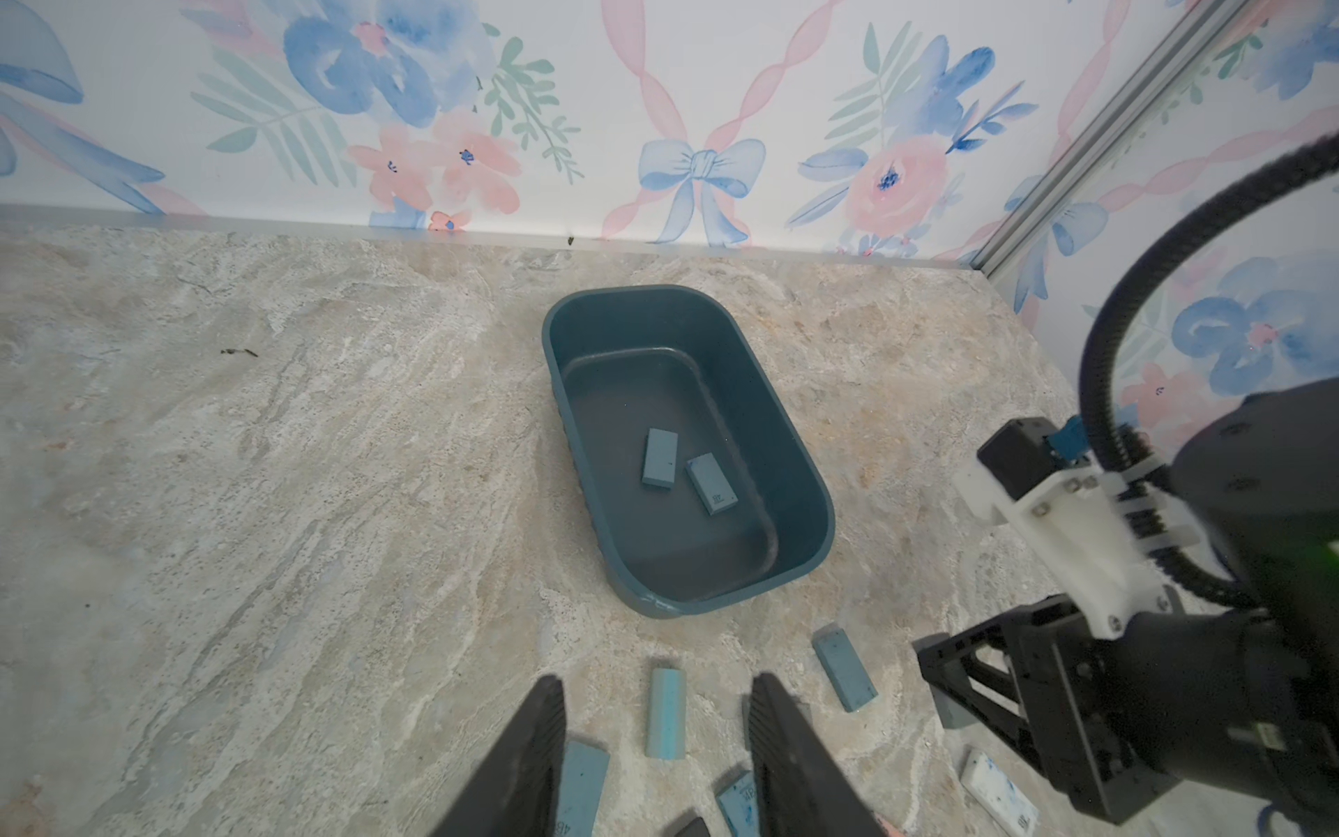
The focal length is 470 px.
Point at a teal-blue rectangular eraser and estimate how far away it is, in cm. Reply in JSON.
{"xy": [839, 658], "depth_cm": 32.6}
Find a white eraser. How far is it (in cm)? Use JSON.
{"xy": [987, 782], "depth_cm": 30.7}
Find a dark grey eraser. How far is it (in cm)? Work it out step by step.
Position in the image: (662, 443)
Endpoints: (657, 486), (664, 430)
Size in the image = √((664 − 657)² + (486 − 430)²) = 56 px
True size ≈ 4.4 cm
Depth = focal length × true size / size in the image = 470 × 4.4 / 56 = 36.9 cm
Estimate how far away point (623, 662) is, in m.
0.30
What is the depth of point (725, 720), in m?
0.30
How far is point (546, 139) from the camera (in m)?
0.45
